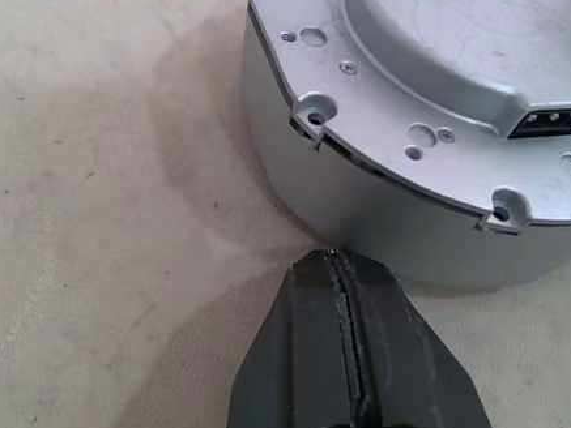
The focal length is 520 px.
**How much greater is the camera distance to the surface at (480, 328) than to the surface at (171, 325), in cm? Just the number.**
2.1

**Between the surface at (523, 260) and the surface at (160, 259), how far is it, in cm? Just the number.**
6.9

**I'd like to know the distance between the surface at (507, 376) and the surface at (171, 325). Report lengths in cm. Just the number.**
6.5

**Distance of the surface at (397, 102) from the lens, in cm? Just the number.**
9.0

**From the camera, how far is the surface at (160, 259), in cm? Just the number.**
10.2

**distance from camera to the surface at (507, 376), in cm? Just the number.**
9.9

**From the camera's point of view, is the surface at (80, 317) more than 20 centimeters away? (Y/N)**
N

